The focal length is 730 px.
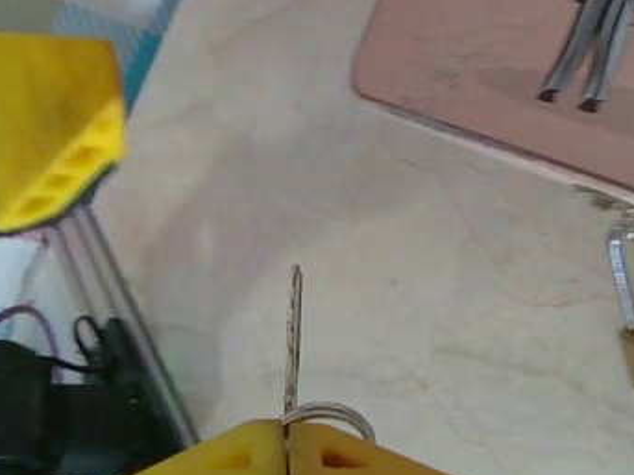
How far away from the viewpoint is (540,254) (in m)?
0.311

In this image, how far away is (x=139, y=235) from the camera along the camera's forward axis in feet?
1.974

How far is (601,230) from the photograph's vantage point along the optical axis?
29.2 cm

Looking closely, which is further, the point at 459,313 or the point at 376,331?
the point at 376,331

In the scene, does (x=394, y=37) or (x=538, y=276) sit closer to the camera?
(x=394, y=37)

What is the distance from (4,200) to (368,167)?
0.241 meters

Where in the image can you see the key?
[292, 337]

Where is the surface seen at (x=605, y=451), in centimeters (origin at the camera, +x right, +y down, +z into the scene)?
(10.6, 7.8, 27.7)

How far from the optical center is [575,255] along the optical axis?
0.979 ft

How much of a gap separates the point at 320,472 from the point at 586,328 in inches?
9.32

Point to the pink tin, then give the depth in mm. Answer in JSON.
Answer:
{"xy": [472, 23], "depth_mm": 246}

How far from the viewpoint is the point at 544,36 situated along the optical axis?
0.224 metres

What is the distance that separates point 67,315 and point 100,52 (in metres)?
0.560

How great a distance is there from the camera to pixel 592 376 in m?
0.285

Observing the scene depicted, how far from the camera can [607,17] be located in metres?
0.208

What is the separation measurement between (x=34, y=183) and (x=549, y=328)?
0.210 metres

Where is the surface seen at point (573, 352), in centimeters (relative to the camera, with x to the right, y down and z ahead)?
(10.0, 4.4, 29.3)

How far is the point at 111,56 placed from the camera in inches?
6.75

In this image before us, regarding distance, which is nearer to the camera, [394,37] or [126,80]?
[394,37]
